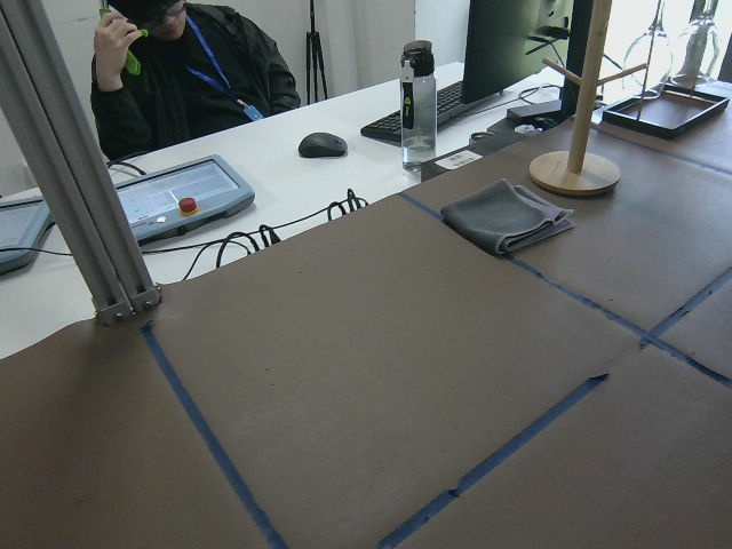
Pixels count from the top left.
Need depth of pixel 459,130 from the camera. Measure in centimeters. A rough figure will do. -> 107cm
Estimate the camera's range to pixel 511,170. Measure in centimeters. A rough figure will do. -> 75cm
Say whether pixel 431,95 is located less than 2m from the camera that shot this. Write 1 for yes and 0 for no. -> 1
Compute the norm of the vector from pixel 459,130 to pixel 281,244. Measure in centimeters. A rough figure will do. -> 55cm
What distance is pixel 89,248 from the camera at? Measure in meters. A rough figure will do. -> 0.53m
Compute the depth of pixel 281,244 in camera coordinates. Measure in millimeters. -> 676mm
